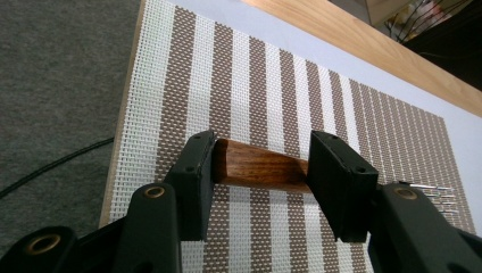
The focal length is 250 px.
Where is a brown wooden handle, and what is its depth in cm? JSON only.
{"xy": [248, 166], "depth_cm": 9.2}
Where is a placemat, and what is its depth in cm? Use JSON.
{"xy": [216, 81], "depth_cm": 12.9}
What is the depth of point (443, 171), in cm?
22.7
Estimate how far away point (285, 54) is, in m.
0.162
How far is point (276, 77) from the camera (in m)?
0.152
